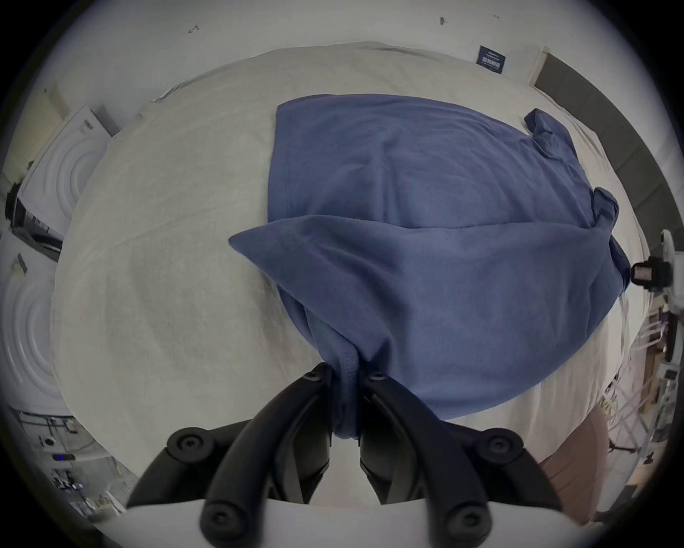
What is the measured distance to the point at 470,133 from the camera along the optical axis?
0.597 feet

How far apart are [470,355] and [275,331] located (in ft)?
0.475

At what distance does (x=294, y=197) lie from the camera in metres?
0.160

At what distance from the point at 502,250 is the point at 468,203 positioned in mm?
54

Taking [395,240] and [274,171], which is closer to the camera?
[395,240]

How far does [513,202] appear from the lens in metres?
0.159

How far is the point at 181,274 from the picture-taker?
0.148 meters

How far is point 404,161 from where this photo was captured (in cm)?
16.7

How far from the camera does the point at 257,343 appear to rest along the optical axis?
0.435 ft

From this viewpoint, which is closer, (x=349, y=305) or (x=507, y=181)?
(x=349, y=305)

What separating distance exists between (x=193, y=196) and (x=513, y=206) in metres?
0.347

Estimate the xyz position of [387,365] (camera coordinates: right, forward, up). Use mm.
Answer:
(29, 119, -58)

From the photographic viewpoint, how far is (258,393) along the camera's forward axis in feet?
0.401

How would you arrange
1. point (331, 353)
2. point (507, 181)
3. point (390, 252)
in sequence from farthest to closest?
point (507, 181) → point (390, 252) → point (331, 353)

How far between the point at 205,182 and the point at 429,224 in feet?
0.758

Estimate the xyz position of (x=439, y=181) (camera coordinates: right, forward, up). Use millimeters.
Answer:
(90, 162, 86)

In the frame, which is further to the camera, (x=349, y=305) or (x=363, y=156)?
(x=363, y=156)

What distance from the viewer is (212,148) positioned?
19.5 centimetres

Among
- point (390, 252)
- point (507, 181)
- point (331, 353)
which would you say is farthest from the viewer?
point (507, 181)

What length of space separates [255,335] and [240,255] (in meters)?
0.065

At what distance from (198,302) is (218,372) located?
0.196 feet

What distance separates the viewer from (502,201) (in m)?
0.160

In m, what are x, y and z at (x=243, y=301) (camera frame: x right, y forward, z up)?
(-0.074, 0.141, -0.020)
